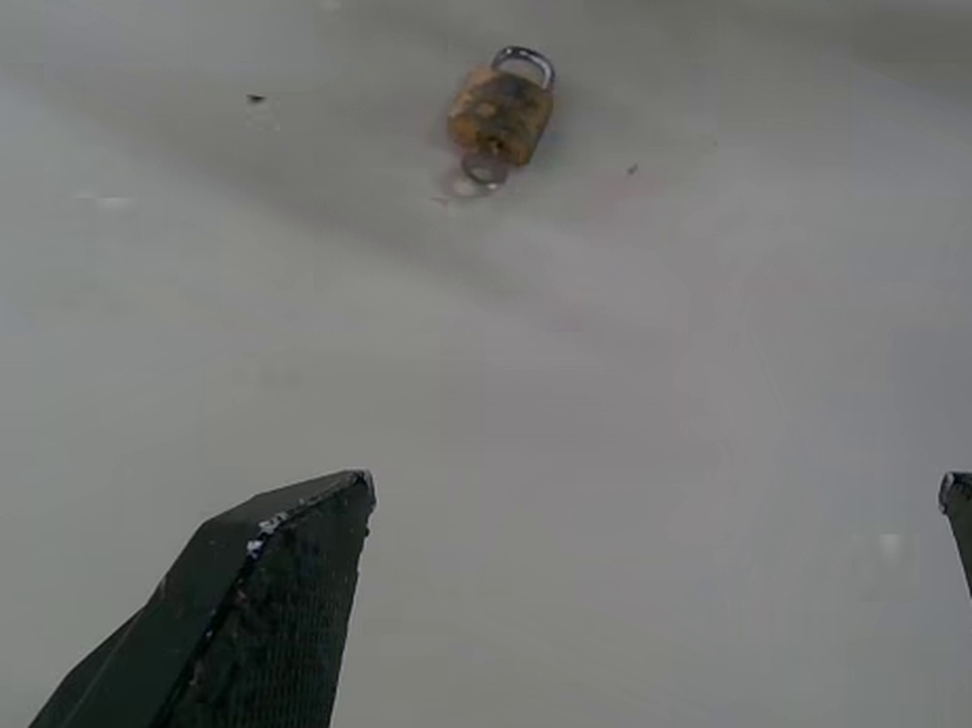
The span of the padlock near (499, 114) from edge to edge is 2.4 centimeters.
